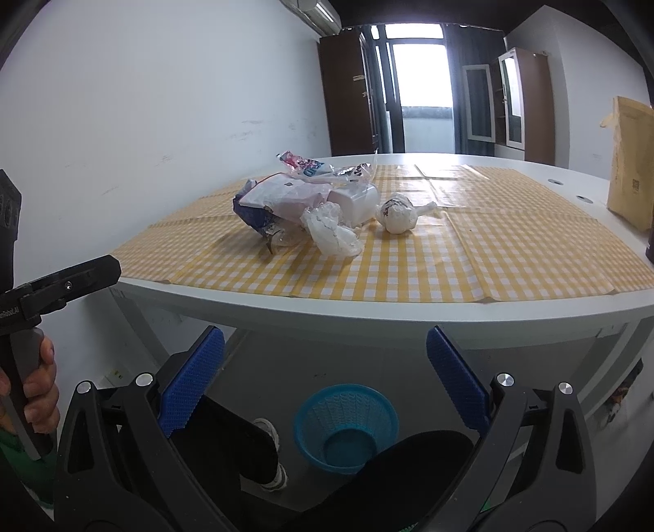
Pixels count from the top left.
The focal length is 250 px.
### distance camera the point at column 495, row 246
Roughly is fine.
roughly 28 centimeters

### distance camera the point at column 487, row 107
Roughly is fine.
roughly 226 centimeters

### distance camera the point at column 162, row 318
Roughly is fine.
roughly 75 centimeters

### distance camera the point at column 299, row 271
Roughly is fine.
roughly 30 centimeters

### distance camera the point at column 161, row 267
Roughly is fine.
roughly 36 centimeters

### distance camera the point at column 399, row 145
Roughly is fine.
roughly 324 centimeters

